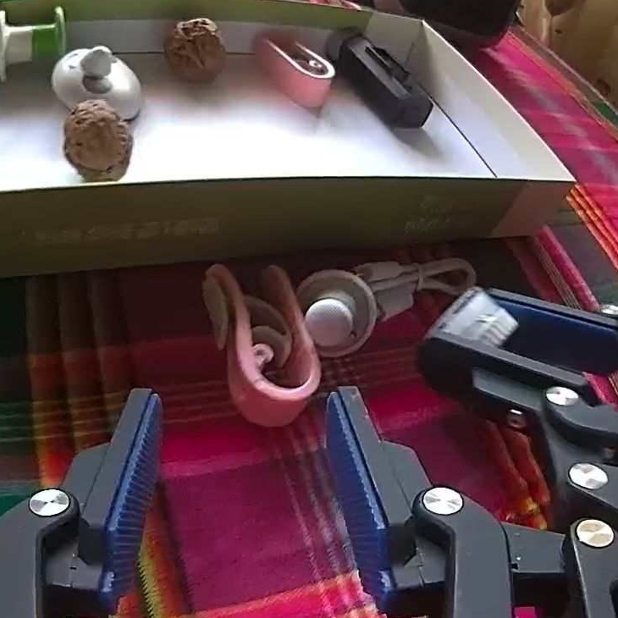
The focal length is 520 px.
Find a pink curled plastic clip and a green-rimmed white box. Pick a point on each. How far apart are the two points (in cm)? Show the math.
Pink curled plastic clip: pixel (263, 333), depth: about 14.0 cm
Green-rimmed white box: pixel (380, 195), depth: about 16.3 cm
Gap across the image: about 5.7 cm
Depth gap = 16.3 - 14.0 = 2.3 cm
Distance = sqrt(gap across the image^2 + depth gap^2) = sqrt(5.7^2 + 2.3^2) = 6.1 cm
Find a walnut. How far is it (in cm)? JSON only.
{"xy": [197, 54], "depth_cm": 22.4}
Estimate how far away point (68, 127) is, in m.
0.165
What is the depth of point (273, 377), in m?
0.137
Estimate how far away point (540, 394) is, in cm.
11.2
